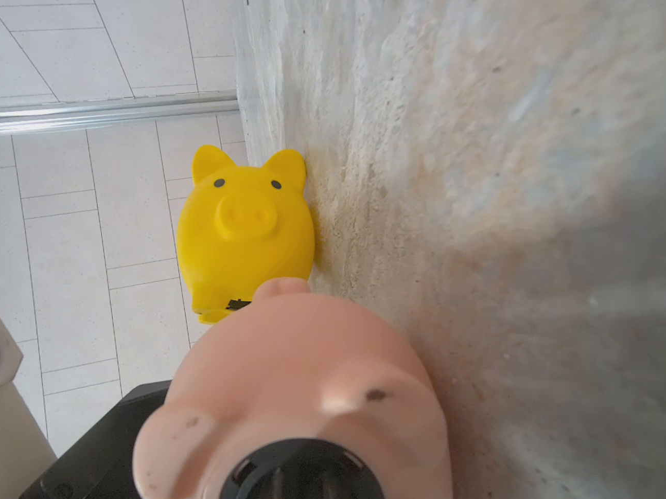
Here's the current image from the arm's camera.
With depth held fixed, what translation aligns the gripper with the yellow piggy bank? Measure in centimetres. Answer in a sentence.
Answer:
The offset is 3.9 centimeters to the left and 2.4 centimeters up.
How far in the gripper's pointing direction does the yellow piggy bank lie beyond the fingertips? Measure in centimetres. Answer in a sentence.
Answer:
It's 15.0 centimeters.
